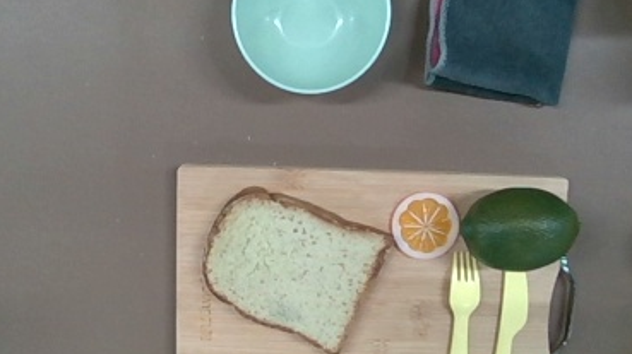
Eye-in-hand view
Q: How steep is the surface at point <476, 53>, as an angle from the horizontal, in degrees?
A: 26°
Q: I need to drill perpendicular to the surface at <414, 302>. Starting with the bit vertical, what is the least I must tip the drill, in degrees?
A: 1°
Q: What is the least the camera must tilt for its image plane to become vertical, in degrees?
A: 82°
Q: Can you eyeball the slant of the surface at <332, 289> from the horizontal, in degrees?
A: 3°
